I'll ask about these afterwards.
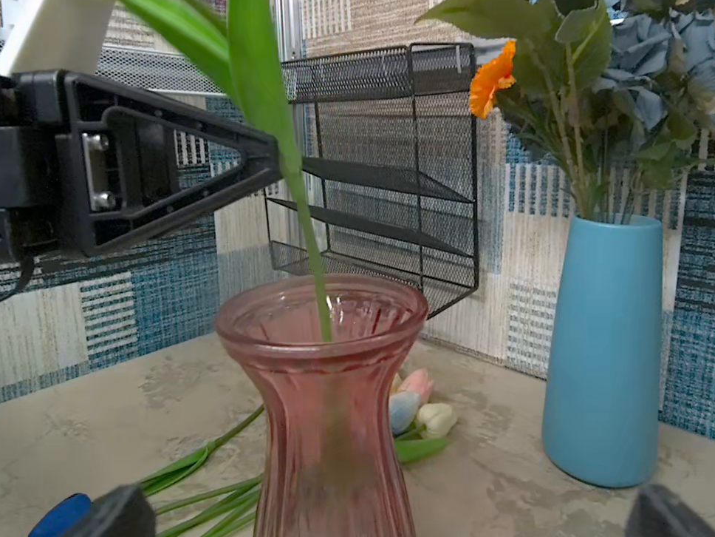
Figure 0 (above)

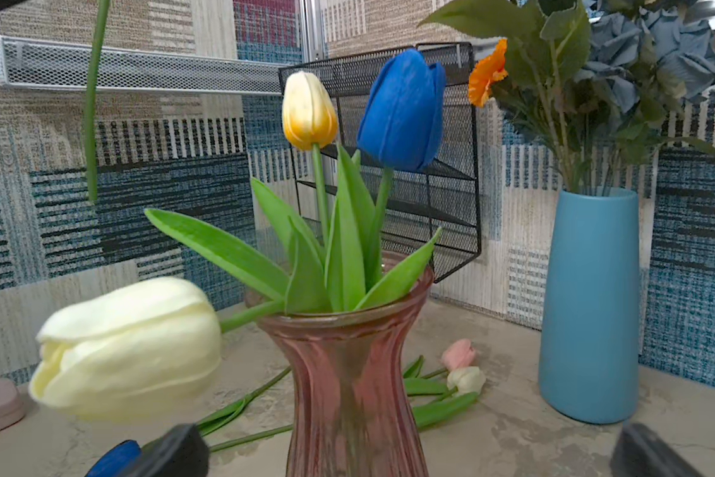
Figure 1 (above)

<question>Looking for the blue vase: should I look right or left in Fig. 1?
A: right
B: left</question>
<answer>A</answer>
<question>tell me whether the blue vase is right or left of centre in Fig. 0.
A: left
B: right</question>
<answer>B</answer>
